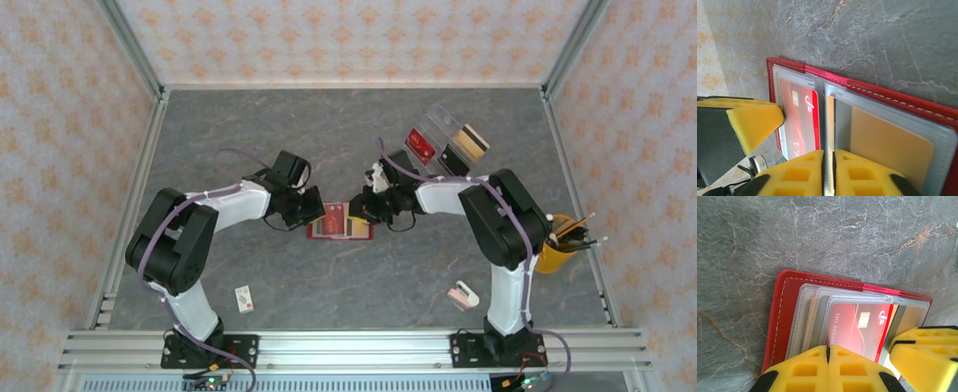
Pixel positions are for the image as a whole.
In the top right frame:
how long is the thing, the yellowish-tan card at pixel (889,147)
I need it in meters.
0.035
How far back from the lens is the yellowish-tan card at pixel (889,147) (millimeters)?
66
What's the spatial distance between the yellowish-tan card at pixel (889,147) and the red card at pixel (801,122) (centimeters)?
6.6
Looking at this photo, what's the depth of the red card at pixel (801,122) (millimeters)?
114
